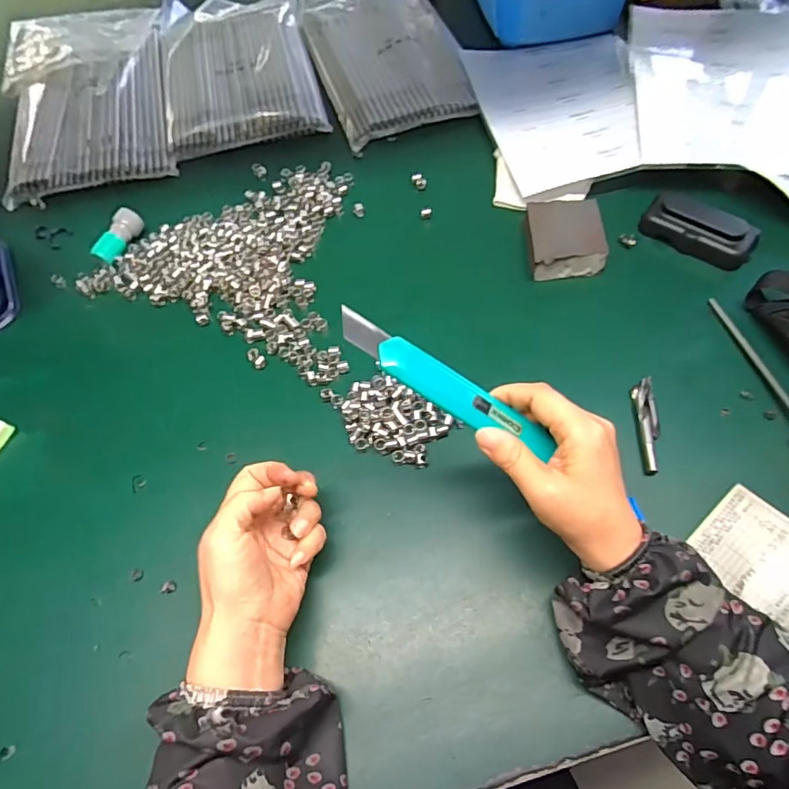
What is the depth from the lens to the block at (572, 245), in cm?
48.0
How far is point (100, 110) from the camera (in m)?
0.583
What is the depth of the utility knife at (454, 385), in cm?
29.0
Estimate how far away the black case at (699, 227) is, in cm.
47.0
